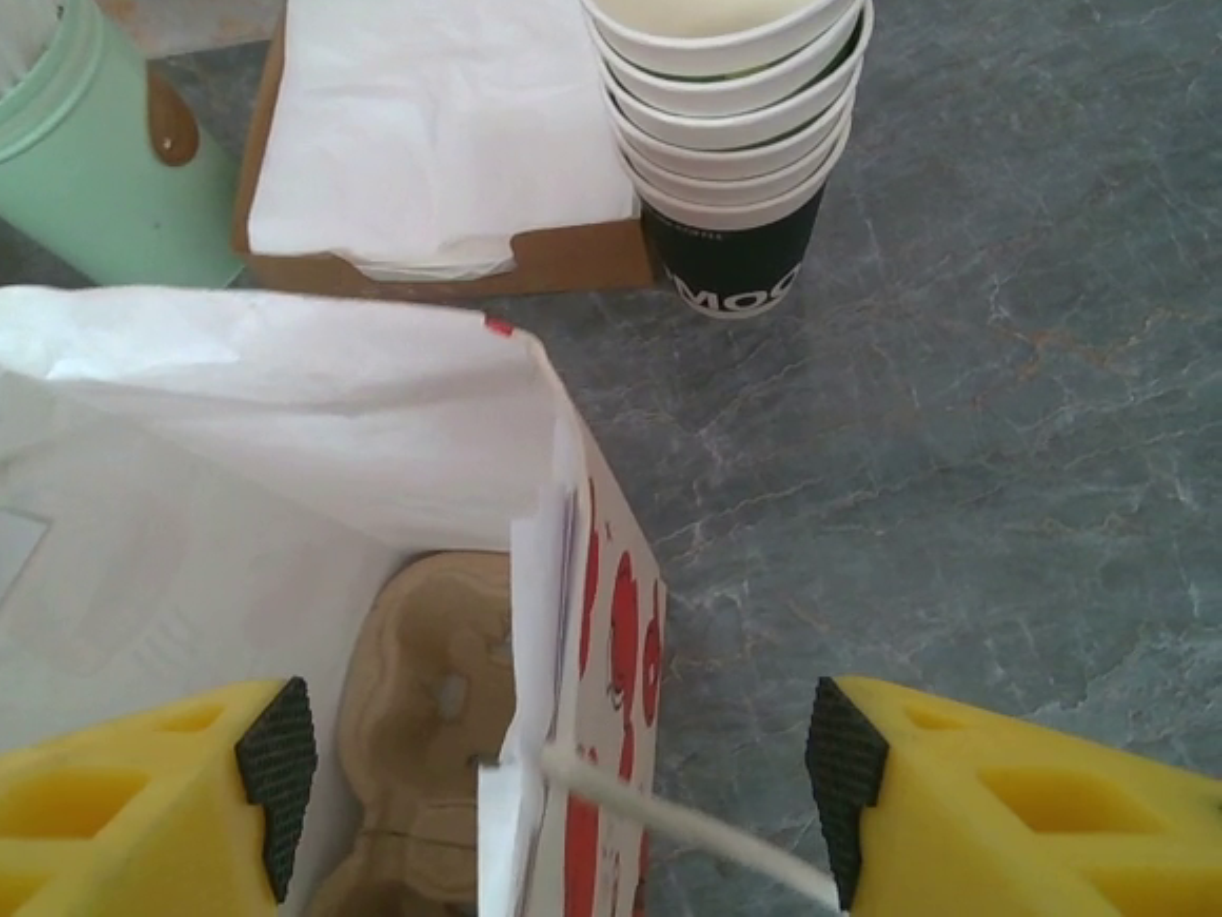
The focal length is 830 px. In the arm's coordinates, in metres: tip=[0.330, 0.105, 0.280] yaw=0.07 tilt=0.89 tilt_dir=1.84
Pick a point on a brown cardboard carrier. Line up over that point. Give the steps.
Brown cardboard carrier: at (432, 696)
Spot straight below the gripper: (715, 750)
Offset right in the picture ≈ -0.110 m
Offset up in the picture ≈ 0.020 m
Picture right, in the arm's axes = (cos(yaw), sin(yaw)) = (cos(0.07), sin(0.07)) = (0.998, 0.070)
Picture up, in the arm's axes = (-sin(yaw), cos(yaw)) = (-0.070, 0.998)
Move = offset right * picture right + offset up * picture up = -0.110 * (0.998, 0.070) + 0.020 * (-0.070, 0.998) = (-0.111, 0.012) m
Goal = tip + move = (0.330, 0.105) + (-0.111, 0.012) = (0.219, 0.117) m
Length of the move = sqrt((-0.111)^2 + 0.012^2) = 0.112 m
Lined up before the move (within 0.02 m)? 0.112 >= 0.02, so no
